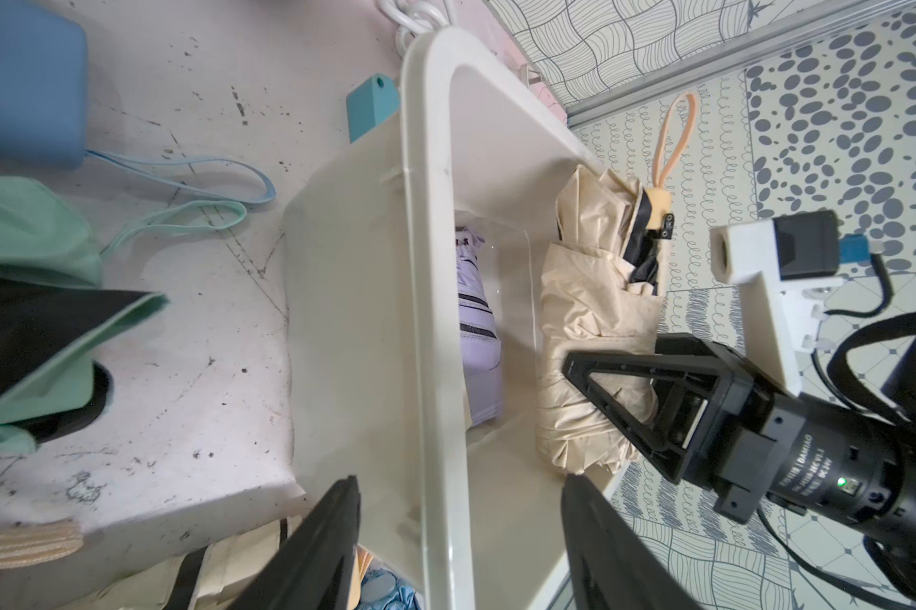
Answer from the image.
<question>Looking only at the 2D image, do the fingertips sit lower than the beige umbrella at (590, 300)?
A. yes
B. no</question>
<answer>A.</answer>
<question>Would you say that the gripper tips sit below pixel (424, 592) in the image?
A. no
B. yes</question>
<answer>A.</answer>
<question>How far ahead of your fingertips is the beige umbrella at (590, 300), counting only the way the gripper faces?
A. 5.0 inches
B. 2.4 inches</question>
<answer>A.</answer>
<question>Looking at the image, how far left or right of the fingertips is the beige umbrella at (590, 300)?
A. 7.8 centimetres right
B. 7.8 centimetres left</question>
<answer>A.</answer>
